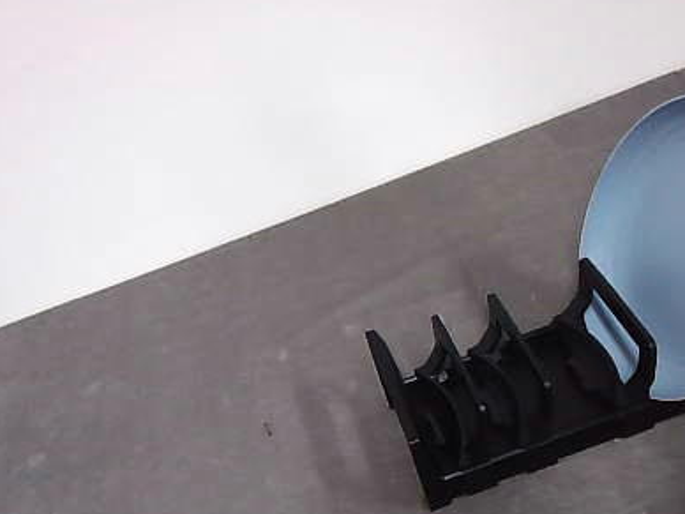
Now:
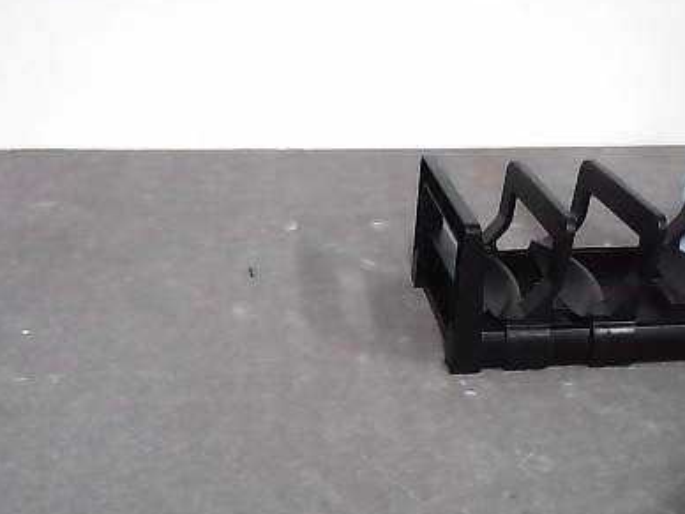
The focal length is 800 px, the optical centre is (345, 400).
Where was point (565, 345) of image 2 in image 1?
[507, 463]
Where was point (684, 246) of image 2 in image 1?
[587, 322]
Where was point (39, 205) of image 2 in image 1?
[89, 390]
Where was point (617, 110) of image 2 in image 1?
[526, 98]
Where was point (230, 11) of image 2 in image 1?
[168, 150]
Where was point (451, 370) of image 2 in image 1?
[431, 507]
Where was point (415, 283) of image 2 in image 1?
[391, 405]
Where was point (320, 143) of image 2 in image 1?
[279, 216]
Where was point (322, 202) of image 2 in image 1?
[299, 310]
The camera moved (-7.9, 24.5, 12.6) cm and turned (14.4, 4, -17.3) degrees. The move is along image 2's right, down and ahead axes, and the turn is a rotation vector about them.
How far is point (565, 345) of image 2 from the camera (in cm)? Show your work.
Same point in image 1: (507, 463)
Lens distortion: small
Without the rotation = (507, 463) rotated by (-14.4, -4, 17.3) degrees = (400, 709)
Disparity in y = 709 − 345 = 364 px
Pixels from centre = 709 − 400 = 309 px
Depth = (focal length × move down − pixels from centre × move ahead) / disparity = (800 × 24.5 − 309 × 12.6) / 364 = (19600 − 3893.4) / 364 = 15706.6 / 364 = 43.1 cm
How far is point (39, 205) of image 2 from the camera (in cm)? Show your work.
Same point in image 1: (89, 390)
Lens distortion: small
Without the rotation = (89, 390) rotated by (-14.4, -4, 17.3) degrees = (6, 505)
Disparity in y = 505 − 205 = 300 px
Pixels from centre = 505 − 400 = 105 px
Depth = (focal length × move down − pixels from centre × move ahead) / disparity = (800 × 24.5 − 105 × 12.6) / 300 = (19600 − 1323) / 300 = 18277 / 300 = 60.9 cm
